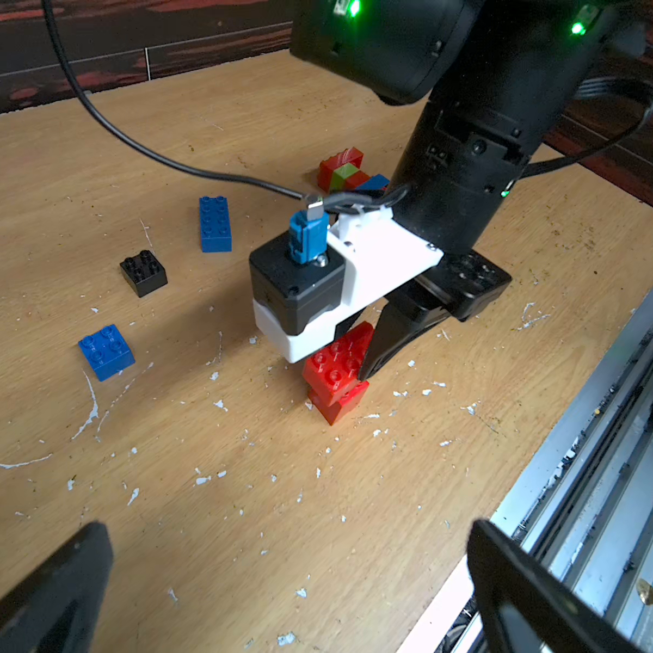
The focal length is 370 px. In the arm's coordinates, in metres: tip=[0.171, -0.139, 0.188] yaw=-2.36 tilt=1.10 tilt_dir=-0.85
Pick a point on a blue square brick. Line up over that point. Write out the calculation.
Blue square brick: pixel (108, 351)
Going straight down, the gripper lands at: (244, 584)
Gap right in the picture ~ -0.121 m
Gap up in the picture ~ 0.149 m
Picture right, in the arm's axes = (cos(yaw), sin(yaw)) = (cos(-2.36), sin(-2.36)) = (-0.710, -0.704)
Picture up, in the arm's axes = (-sin(yaw), cos(yaw)) = (0.704, -0.710)
Move = gap right * picture right + gap up * picture up = -0.121 * (-0.710, -0.704) + 0.149 * (0.704, -0.710) = (0.191, -0.021) m
New position = tip + move = (0.171, -0.139) + (0.191, -0.021) = (0.362, -0.160) m
Distance to move = sqrt(0.191**2 + (-0.021)**2) = 0.192 m
Lined up already (within 0.02 m)? 0.192 >= 0.02, so no
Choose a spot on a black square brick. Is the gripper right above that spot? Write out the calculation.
Black square brick: pixel (143, 272)
Going straight down, the gripper lands at: (244, 584)
Gap right in the picture ~ -0.108 m
Gap up in the picture ~ 0.229 m
Picture right, in the arm's axes = (cos(yaw), sin(yaw)) = (cos(-2.36), sin(-2.36)) = (-0.710, -0.704)
Picture up, in the arm's axes = (-sin(yaw), cos(yaw)) = (0.704, -0.710)
Move = gap right * picture right + gap up * picture up = -0.108 * (-0.710, -0.704) + 0.229 * (0.704, -0.710) = (0.238, -0.087) m
New position = tip + move = (0.171, -0.139) + (0.238, -0.087) = (0.409, -0.226) m
Distance to move = sqrt(0.238**2 + (-0.087)**2) = 0.253 m
Lined up (within 0.02 m)? 0.253 >= 0.02, so no
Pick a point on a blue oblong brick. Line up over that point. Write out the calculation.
Blue oblong brick: pixel (215, 224)
Going straight down, the gripper lands at: (244, 584)
Gap right in the picture ~ -0.050 m
Gap up in the picture ~ 0.305 m
Picture right, in the arm's axes = (cos(yaw), sin(yaw)) = (cos(-2.36), sin(-2.36)) = (-0.710, -0.704)
Picture up, in the arm's axes = (-sin(yaw), cos(yaw)) = (0.704, -0.710)
Move = gap right * picture right + gap up * picture up = -0.050 * (-0.710, -0.704) + 0.305 * (0.704, -0.710) = (0.250, -0.181) m
New position = tip + move = (0.171, -0.139) + (0.250, -0.181) = (0.421, -0.320) m
Distance to move = sqrt(0.250**2 + (-0.181)**2) = 0.309 m
Lined up already (within 0.02 m)? 0.309 >= 0.02, so no
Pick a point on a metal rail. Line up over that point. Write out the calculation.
Metal rail: pixel (650, 453)
Going straight down, the gripper lands at: (244, 584)
Gap right in the picture ~ 0.365 m
Gap up in the picture ~ 0.097 m
Picture right, in the arm's axes = (cos(yaw), sin(yaw)) = (cos(-2.36), sin(-2.36)) = (-0.710, -0.704)
Picture up, in the arm's axes = (-sin(yaw), cos(yaw)) = (0.704, -0.710)
Move = gap right * picture right + gap up * picture up = 0.365 * (-0.710, -0.704) + 0.097 * (0.704, -0.710) = (-0.191, -0.326) m
New position = tip + move = (0.171, -0.139) + (-0.191, -0.326) = (-0.020, -0.465) m
Distance to move = sqrt((-0.191)**2 + (-0.326)**2) = 0.378 m
Lined up already (within 0.02 m)? 0.378 >= 0.02, so no
